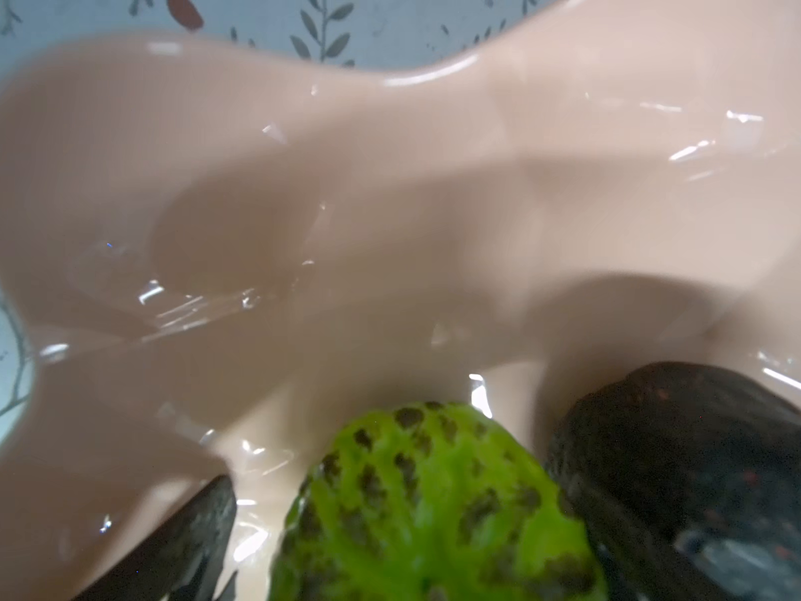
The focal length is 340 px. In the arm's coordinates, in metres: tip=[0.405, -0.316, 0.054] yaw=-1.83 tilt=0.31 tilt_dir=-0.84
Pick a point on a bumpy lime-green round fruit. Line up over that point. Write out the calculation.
Bumpy lime-green round fruit: at (428, 511)
Spot straight below the gripper: (383, 424)
Gap right in the picture ≈ 0.002 m
Gap up in the picture ≈ 0.017 m (as if seen from straight overhead; perspective puts the point's pixel below the landing spot)
Picture right, in the arm's axes = (cos(yaw), sin(yaw)) = (cos(-1.83), sin(-1.83)) = (-0.256, -0.967)
Picture up, in the arm's axes = (-sin(yaw), cos(yaw)) = (0.967, -0.256)
Move = gap right * picture right + gap up * picture up = 0.002 * (-0.256, -0.967) + 0.017 * (0.967, -0.256) = (0.016, -0.006) m
Target = tip + move = (0.405, -0.316) + (0.016, -0.006) = (0.421, -0.322) m
Distance to move = sqrt(0.016^2 + (-0.006)^2) = 0.017 m
Lined up before moving (within 0.02 m)? 0.017 < 0.02, so yes
